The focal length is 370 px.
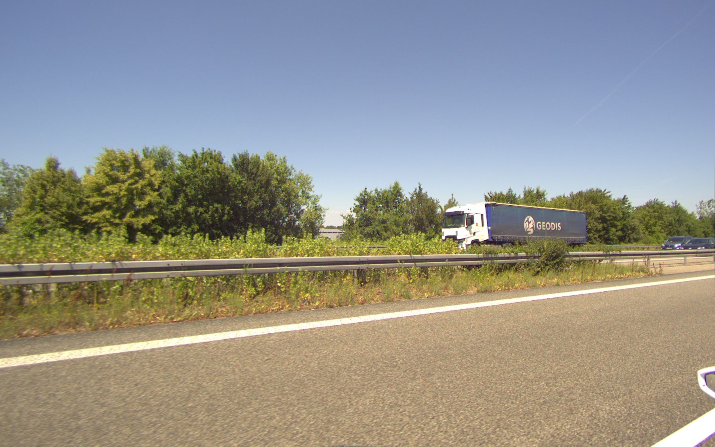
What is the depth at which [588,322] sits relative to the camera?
5.89m

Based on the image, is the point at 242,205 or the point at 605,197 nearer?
the point at 242,205

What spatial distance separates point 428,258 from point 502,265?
3065 mm

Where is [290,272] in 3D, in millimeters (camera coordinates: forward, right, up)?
(7720, -1466, -925)

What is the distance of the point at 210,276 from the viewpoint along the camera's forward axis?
7.39 m

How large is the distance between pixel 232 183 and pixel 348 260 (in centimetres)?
2332

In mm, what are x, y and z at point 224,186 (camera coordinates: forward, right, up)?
(28603, -10576, 2969)

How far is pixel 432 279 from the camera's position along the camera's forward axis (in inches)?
355

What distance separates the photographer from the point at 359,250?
353 inches

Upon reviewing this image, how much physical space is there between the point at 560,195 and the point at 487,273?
171 feet

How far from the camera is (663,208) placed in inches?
2893

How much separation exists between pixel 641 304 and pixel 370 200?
3375 centimetres

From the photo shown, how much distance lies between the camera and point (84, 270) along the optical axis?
19.6 ft

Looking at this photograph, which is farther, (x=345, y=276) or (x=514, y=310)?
(x=345, y=276)

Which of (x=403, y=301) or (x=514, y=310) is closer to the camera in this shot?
(x=514, y=310)

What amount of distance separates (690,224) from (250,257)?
327 ft

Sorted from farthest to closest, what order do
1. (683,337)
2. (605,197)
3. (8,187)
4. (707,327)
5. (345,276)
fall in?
(605,197)
(8,187)
(345,276)
(707,327)
(683,337)

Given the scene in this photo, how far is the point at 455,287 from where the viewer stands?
8574 mm

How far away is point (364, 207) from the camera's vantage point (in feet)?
138

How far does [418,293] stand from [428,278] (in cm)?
94

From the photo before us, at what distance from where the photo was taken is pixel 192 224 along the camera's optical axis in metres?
26.9

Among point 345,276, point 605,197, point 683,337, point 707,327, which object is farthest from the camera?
point 605,197

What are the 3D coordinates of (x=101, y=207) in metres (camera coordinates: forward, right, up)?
(25.44, -17.97, 1.23)
